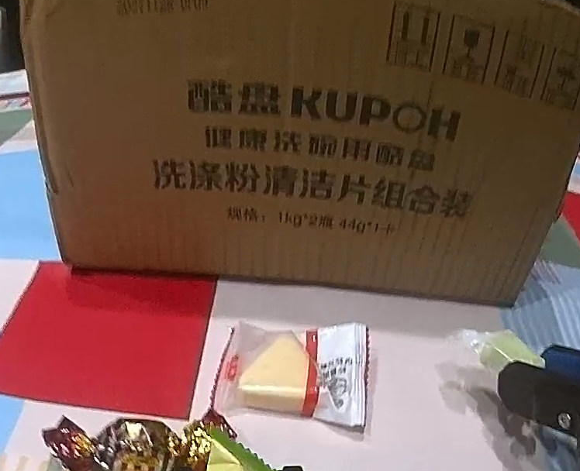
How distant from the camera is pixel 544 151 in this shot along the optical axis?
0.18m

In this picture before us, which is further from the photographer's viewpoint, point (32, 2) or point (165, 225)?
point (165, 225)

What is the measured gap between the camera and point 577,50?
15.4 centimetres

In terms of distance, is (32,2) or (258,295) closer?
(32,2)

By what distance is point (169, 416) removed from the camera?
0.16m

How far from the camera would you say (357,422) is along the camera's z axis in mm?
158

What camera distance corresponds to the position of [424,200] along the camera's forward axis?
0.20 meters

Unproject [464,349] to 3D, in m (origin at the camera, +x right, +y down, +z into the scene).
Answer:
(0.080, 0.048, 0.204)

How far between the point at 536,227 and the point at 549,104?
6.0 centimetres

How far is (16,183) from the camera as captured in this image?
0.30 metres

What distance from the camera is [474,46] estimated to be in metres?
0.16

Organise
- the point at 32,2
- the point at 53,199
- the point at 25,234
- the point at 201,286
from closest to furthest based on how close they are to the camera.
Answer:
the point at 32,2 → the point at 53,199 → the point at 201,286 → the point at 25,234

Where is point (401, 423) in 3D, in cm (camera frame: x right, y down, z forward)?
(4.4, 6.9, 16.7)

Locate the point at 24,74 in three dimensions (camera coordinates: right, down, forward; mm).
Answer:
(-368, -259, 595)

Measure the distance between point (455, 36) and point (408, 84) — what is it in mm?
26

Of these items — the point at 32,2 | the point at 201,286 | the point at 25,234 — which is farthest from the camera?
the point at 25,234

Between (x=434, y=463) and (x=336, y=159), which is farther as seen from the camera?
(x=336, y=159)

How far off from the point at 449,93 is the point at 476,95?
0.036 ft

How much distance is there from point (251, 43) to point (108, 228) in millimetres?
103

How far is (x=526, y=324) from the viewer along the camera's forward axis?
225 millimetres

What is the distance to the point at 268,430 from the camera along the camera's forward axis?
0.522 feet

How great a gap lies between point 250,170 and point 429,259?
0.09 m

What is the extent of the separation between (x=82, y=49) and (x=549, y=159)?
0.615ft
